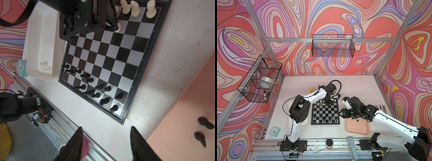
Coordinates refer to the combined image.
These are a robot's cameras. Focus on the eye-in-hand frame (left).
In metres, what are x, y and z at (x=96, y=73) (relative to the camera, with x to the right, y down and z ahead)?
(-0.031, -0.017, 0.238)

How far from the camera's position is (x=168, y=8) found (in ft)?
0.544

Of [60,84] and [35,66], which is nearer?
[60,84]

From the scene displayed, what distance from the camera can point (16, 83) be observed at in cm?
51.6

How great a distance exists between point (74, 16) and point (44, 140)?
464 millimetres

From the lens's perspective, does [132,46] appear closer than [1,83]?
Yes

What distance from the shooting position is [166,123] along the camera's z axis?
0.595ft

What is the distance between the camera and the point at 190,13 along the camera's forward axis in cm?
16.9

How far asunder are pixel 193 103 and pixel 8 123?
35.25 inches

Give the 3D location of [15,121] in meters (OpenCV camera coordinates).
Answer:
(-0.528, 0.221, 0.510)

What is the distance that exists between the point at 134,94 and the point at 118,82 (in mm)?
44

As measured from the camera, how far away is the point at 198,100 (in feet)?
0.526

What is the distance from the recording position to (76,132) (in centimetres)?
8.3

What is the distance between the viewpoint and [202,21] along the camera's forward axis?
0.528ft

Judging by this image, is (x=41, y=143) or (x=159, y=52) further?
(x=41, y=143)

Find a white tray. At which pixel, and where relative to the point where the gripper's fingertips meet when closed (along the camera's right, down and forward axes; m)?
[45, 41], offset (-0.263, -0.205, 0.285)

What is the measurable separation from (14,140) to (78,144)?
72.7cm

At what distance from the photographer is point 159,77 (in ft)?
0.623
